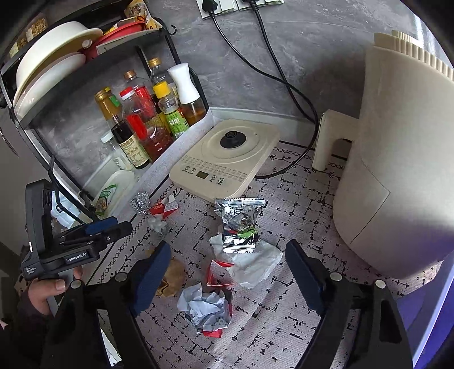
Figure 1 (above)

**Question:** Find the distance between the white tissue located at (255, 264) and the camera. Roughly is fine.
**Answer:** 22 cm

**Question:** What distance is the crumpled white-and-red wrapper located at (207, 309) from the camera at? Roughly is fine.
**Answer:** 16 cm

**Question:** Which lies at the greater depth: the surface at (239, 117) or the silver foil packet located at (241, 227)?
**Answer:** the surface at (239, 117)

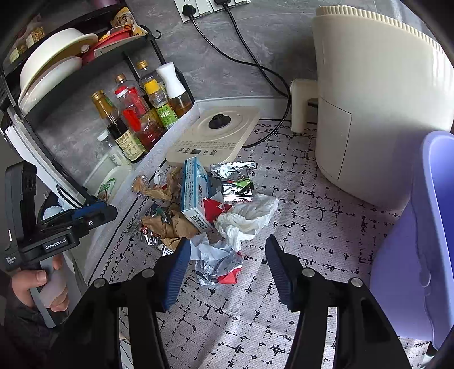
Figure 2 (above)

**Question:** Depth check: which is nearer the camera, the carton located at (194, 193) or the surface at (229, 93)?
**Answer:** the carton located at (194, 193)

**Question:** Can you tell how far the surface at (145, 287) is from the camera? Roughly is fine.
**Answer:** 7 cm

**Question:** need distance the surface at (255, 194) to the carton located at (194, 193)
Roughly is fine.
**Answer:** 10 cm

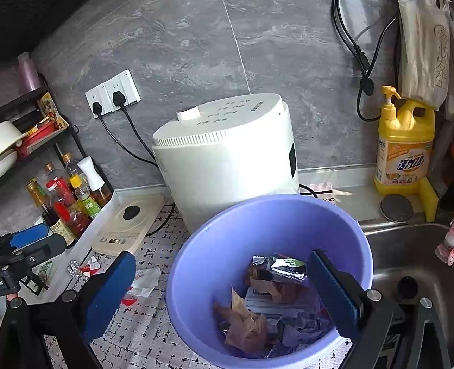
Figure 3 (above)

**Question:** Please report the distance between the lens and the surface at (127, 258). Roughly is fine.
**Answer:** 10 cm

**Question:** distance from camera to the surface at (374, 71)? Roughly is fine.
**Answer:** 32 cm

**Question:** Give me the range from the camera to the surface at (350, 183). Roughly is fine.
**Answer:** 47 cm

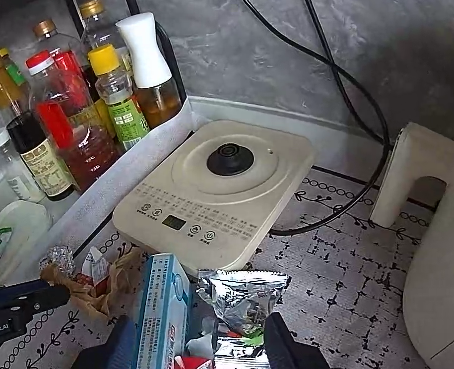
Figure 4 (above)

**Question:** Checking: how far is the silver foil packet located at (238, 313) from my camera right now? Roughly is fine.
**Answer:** 22 cm

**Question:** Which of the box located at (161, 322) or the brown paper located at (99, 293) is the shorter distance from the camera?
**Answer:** the box

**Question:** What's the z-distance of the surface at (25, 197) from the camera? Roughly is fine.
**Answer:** 41 cm

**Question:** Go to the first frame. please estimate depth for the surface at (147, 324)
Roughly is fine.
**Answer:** 20 cm

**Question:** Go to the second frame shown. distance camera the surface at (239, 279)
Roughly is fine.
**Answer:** 20 cm

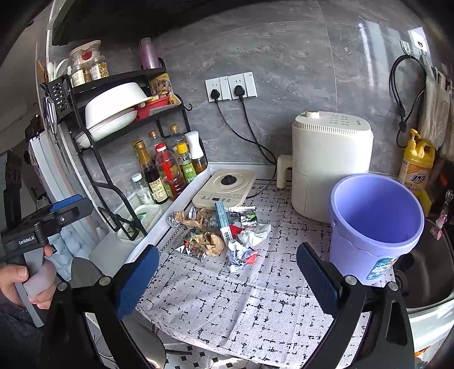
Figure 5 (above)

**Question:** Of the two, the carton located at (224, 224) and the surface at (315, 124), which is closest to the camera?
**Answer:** the surface at (315, 124)

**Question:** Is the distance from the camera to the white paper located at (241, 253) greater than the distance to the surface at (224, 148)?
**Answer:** nope

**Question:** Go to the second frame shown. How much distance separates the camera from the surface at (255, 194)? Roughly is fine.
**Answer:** 27 cm

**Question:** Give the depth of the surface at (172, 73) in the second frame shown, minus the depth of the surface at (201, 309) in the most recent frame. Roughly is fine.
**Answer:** 6 cm

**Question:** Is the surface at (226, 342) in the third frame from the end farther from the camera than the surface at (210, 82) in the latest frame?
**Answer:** nope

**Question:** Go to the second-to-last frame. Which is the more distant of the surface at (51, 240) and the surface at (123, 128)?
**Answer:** the surface at (123, 128)

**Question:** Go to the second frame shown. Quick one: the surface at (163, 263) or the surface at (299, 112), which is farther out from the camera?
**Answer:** the surface at (299, 112)

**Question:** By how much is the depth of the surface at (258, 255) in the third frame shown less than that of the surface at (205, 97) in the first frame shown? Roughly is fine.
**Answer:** 11 cm

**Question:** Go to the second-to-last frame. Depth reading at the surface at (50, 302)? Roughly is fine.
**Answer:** 21 cm

